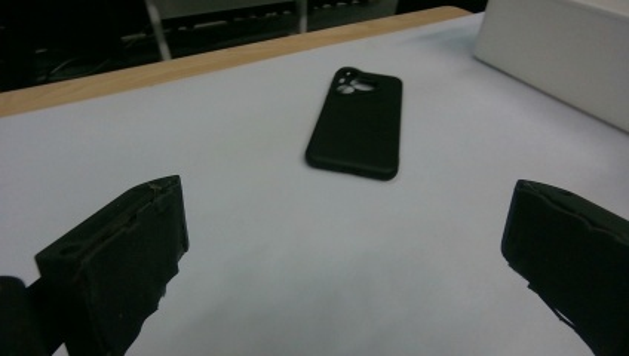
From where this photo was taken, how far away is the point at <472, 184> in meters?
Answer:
0.261
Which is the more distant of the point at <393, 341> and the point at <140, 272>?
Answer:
point at <393, 341>
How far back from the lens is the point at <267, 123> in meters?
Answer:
0.308
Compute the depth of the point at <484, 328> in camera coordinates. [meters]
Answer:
0.181
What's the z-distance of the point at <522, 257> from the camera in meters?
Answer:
0.082
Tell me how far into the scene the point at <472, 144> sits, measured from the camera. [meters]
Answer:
0.299
